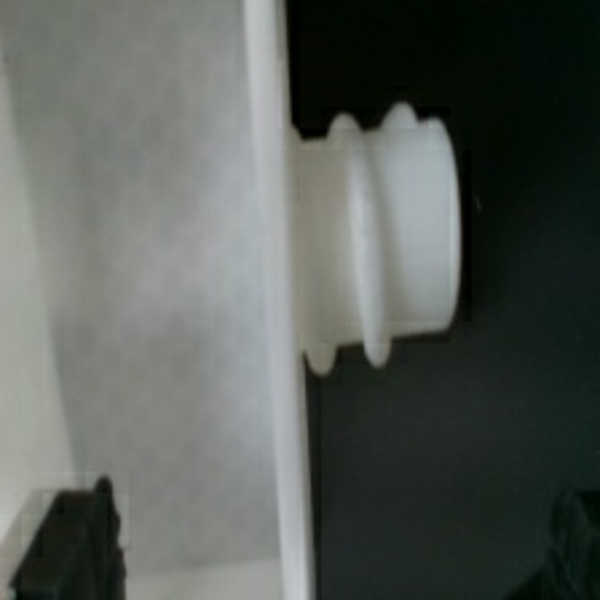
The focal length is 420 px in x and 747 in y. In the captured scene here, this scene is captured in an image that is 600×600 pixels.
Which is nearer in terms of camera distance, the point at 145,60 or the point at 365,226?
the point at 365,226

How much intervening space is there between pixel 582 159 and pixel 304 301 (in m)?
0.078

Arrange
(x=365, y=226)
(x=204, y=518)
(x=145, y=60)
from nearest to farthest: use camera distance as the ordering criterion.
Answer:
(x=365, y=226) < (x=145, y=60) < (x=204, y=518)

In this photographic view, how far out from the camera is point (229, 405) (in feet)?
0.367

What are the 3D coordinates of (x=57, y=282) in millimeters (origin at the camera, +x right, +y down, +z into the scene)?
(-61, -2, 105)

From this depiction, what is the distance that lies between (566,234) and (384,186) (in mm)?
65

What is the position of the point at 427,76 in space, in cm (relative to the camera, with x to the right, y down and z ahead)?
(2.9, -2.9, 9.9)

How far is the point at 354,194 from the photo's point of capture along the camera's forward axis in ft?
0.221

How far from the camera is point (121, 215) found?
10.2cm

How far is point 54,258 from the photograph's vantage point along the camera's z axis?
0.104 metres

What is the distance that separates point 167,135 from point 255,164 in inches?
0.82

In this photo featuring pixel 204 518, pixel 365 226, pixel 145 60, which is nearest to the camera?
pixel 365 226

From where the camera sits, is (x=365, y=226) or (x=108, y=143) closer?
(x=365, y=226)

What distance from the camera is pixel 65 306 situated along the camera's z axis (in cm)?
10.6

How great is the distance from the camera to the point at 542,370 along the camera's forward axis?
0.371 ft

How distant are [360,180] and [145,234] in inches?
2.35

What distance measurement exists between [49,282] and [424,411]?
3.85 inches

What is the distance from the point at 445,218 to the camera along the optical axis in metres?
0.069

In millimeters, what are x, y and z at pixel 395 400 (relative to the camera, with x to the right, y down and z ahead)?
(24, 16, 114)

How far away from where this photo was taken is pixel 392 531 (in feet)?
0.397

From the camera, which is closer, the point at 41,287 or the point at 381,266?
the point at 381,266

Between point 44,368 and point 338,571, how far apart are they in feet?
0.280

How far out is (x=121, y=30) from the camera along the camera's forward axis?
3.75 inches
